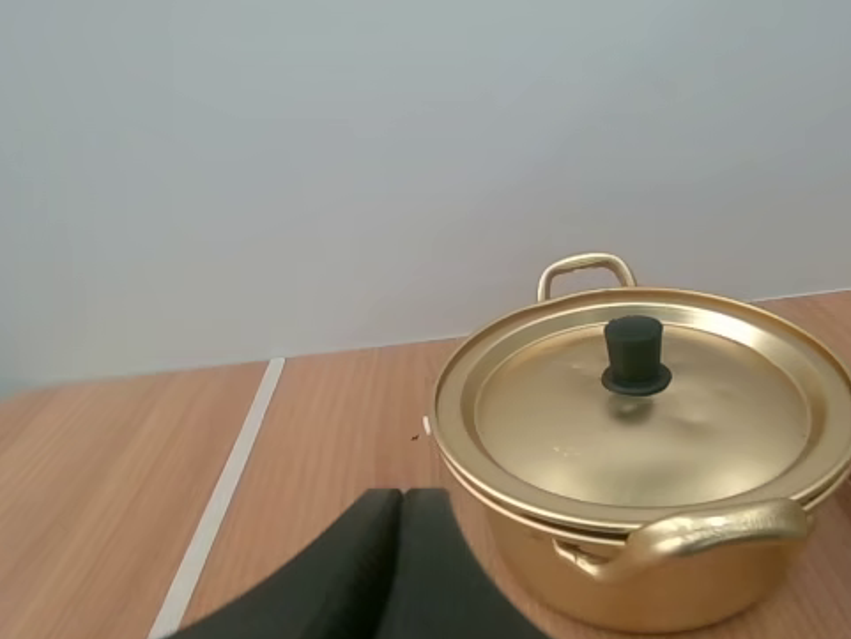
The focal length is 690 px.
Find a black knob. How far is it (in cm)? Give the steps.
Location: (634, 351)
Opposite edges: (636, 315), (636, 395)
Apparent size = 395 − 315 = 80 px
Physical size ≈ 3.2 cm
Distance = focal length × physical size ÷ apparent size = 690 × 3.2 ÷ 80 = 27.6 cm
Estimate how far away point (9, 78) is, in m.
0.40
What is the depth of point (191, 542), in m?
0.34
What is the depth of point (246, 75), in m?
0.40
